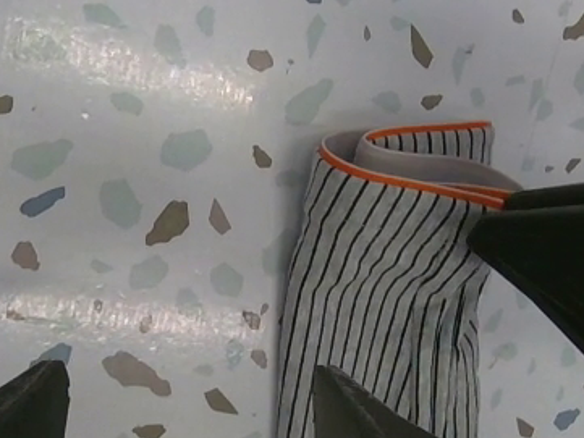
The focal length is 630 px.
Next: the underwear at (384, 325) or the speckled worktop at (20, 75), which is closer to the camera? Answer in JSON.

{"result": "speckled worktop"}

Work out how far the point at (512, 33) is from the speckled worktop at (20, 75). Give it in inches. Answer in JSON.

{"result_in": 8.0}

What's the camera depth reading for the point at (201, 78)? Give it in inches. Answer in JSON.

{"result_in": 8.9}

